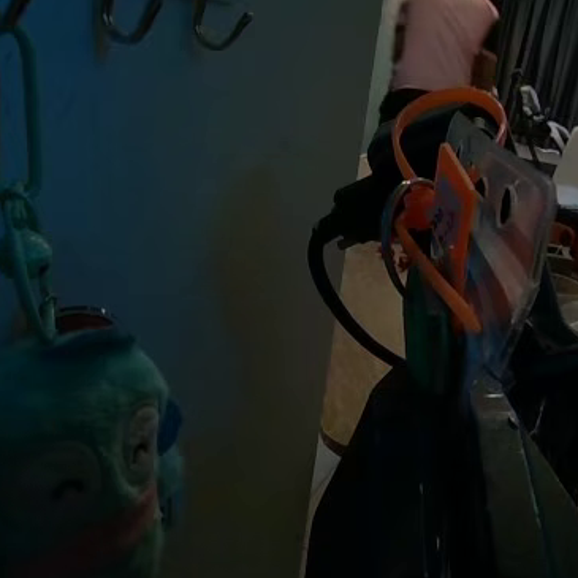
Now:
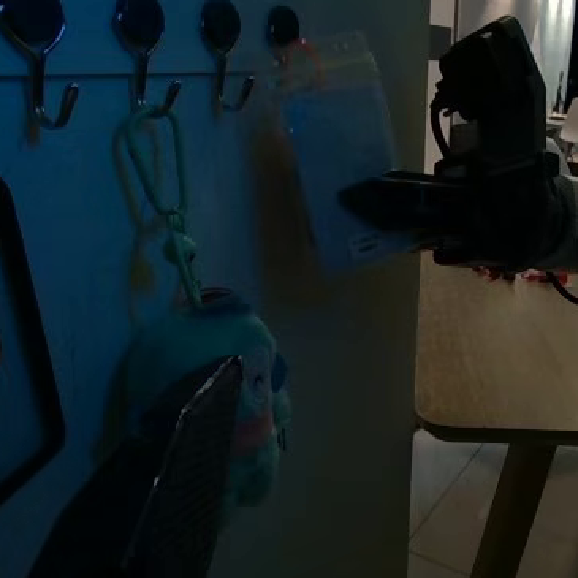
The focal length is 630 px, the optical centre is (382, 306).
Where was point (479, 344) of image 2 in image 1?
[387, 346]
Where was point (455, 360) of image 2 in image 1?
[361, 364]
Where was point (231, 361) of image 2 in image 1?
on the gripper
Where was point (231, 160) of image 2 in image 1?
[118, 116]
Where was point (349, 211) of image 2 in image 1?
moved
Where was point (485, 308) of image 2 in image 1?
[392, 303]
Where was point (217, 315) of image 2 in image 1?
[81, 356]
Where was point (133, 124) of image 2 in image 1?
out of view
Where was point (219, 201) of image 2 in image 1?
[94, 176]
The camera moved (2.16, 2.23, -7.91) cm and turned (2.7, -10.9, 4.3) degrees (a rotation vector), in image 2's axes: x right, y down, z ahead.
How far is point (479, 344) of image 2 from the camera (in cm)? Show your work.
Match in image 1: (387, 346)
Lens distortion: small
With the camera's turn undone = (387, 346) rotated by (-2.7, 10.9, -4.3) degrees = (513, 372)
Shift in x = 513 - 479 = 34 px
Pixels from centre = 513 - 382 = 131 px
Depth = (focal length × move right - pixels from centre × move ahead) / shift = (630 × 2.16 - 131 × (-7.91)) / 34 = (1360.8 - (-1036.21)) / 34 = 2397.01 / 34 = 70.5 cm
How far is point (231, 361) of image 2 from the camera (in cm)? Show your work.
Match in image 1: it moves with the camera, so can't triangulate
Depth ≈ 10.4 cm
